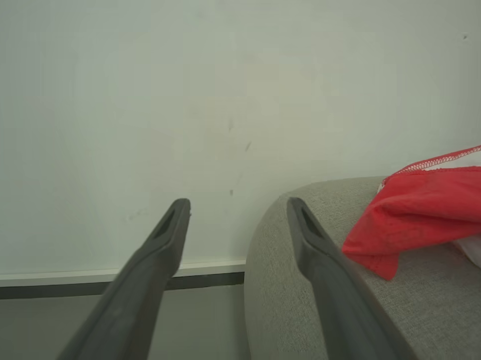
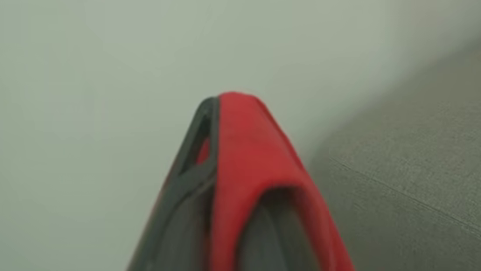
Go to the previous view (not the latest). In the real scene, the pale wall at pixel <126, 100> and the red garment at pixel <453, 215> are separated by 16.5in, point to point.
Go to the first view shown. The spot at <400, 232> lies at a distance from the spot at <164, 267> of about 5.7in.
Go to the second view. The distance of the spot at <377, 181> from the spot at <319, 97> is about 11.1in.
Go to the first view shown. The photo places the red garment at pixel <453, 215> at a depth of 5.3in.
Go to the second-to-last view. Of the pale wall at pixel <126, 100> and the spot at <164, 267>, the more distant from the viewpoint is the pale wall at pixel <126, 100>.
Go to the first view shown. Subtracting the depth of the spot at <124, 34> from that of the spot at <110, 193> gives 3.4in.
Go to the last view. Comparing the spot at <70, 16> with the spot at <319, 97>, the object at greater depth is the spot at <319, 97>.
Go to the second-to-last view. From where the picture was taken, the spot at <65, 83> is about 14.6in away.
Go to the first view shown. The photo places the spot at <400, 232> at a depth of 5.8in.
